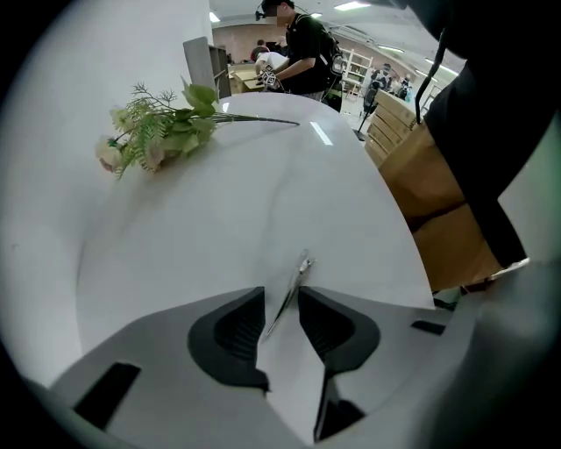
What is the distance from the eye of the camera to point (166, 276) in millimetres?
102

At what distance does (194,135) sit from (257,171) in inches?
4.33

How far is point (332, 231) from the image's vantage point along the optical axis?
0.141 m

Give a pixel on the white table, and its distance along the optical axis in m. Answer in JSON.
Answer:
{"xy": [218, 210], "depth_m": 0.140}

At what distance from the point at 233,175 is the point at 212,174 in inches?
1.19

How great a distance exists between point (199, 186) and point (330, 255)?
17.6 cm

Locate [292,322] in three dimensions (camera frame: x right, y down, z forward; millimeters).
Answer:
(12, 84, 98)

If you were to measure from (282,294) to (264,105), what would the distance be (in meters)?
0.435

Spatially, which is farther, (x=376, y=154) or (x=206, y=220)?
(x=376, y=154)

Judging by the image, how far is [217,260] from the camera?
0.116 m

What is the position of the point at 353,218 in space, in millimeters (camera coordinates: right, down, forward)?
(95, -7, 152)

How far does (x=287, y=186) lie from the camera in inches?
6.45

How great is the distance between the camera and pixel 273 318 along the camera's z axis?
0.098 m

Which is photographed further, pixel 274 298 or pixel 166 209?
pixel 166 209

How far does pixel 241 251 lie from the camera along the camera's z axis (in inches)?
4.82

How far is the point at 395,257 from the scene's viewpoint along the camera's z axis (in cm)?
13.3

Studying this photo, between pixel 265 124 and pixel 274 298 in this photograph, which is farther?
pixel 265 124

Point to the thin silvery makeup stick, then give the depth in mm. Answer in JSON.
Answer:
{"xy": [301, 268], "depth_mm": 120}

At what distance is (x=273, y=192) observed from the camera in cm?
15.7
